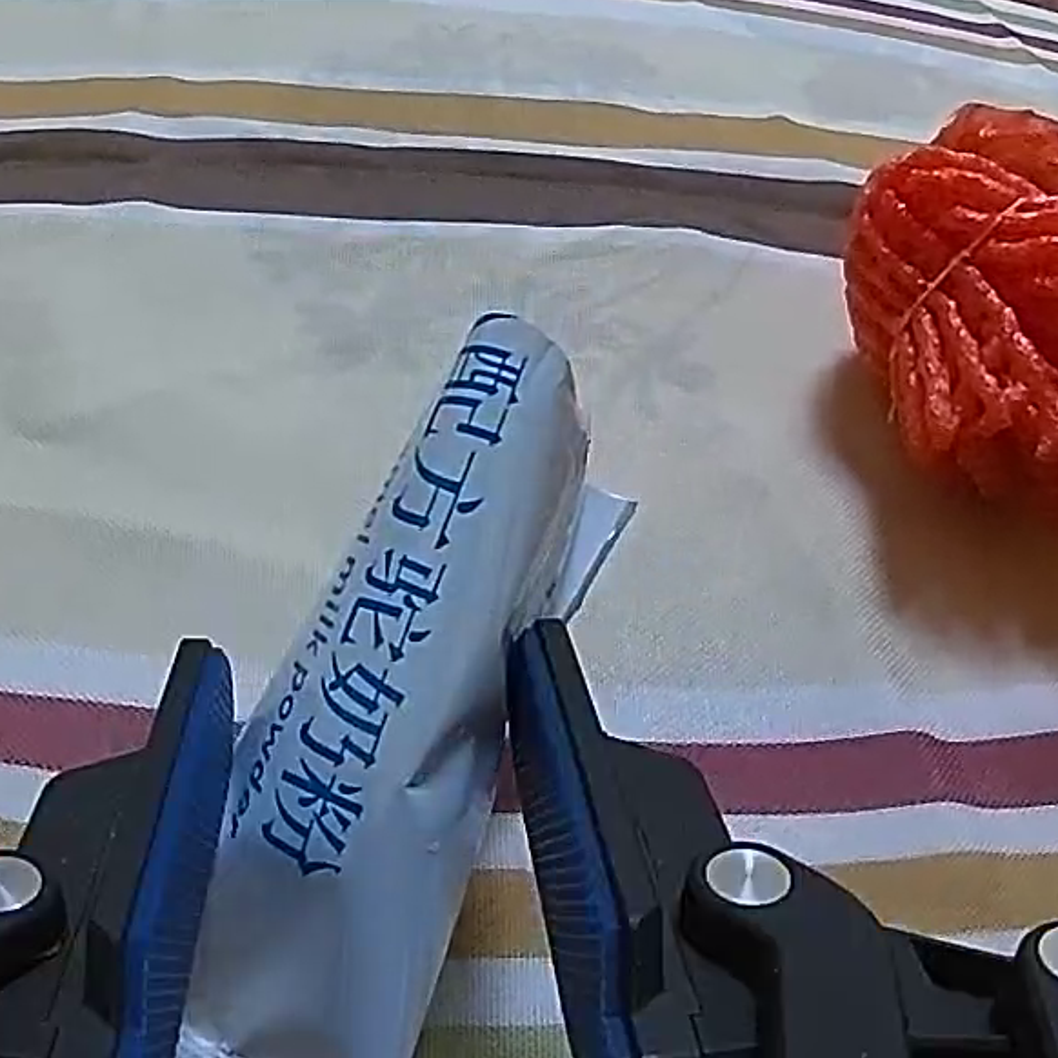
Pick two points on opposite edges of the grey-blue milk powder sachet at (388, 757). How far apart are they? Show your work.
Physical span ≈ 2.7 cm
Endpoints: (247, 712), (493, 791)
Span in pixels = √((493 − 247)² + (791 − 712)²) = 258 px
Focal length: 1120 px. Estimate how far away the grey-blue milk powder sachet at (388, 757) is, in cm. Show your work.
Depth = focal length × physical span ÷ span in pixels = 1120 × 2.7 ÷ 258 = 11.7 cm
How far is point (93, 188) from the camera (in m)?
0.241
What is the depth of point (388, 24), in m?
0.307
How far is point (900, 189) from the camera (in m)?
0.178
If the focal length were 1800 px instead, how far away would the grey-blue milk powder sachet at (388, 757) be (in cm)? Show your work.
Depth = focal length × physical span ÷ span in pixels = 1800 × 2.7 ÷ 258 = 18.8 cm
